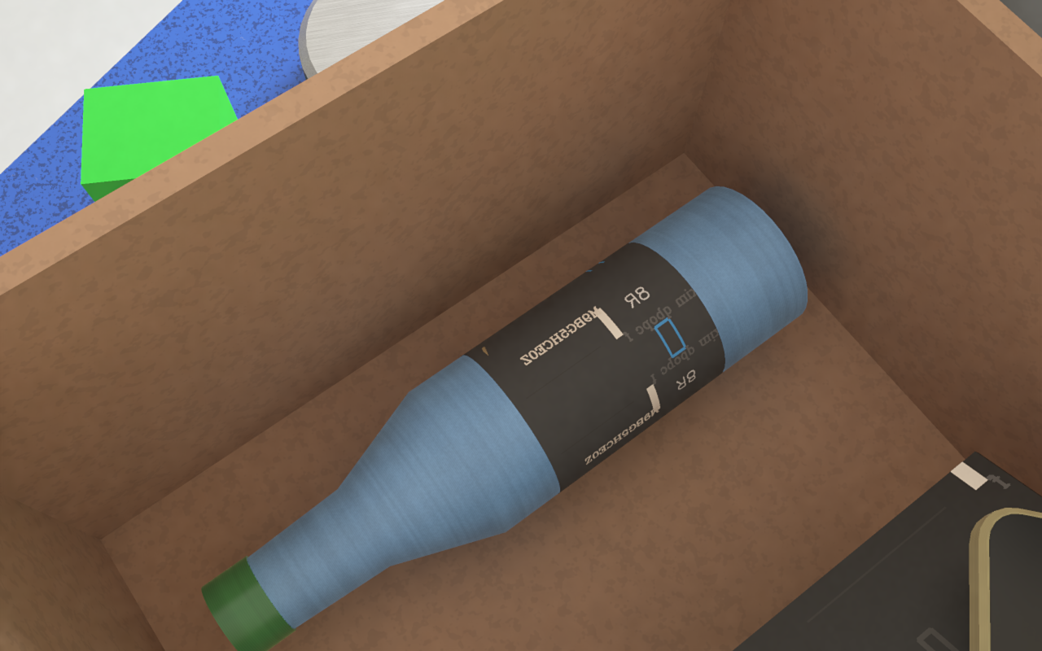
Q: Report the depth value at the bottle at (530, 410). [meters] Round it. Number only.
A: 0.33
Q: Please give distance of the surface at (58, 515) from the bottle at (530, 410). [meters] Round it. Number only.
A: 0.16
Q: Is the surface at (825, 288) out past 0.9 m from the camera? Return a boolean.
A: false
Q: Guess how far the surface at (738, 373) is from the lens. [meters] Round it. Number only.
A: 0.40
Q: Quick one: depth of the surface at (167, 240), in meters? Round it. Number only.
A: 0.25
